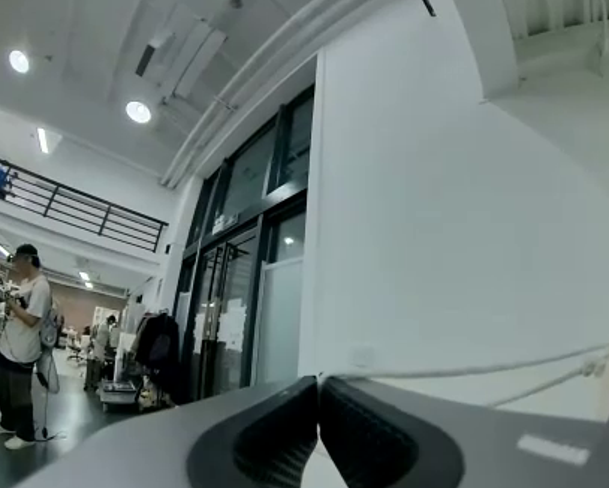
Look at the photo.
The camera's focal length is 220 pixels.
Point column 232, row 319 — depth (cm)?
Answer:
about 251.4 centimeters
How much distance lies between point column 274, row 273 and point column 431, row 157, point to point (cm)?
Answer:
about 173.6 centimeters
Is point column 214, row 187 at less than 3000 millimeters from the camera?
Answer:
no
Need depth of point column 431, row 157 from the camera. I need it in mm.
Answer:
about 1051 millimeters
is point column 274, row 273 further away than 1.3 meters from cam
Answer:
yes
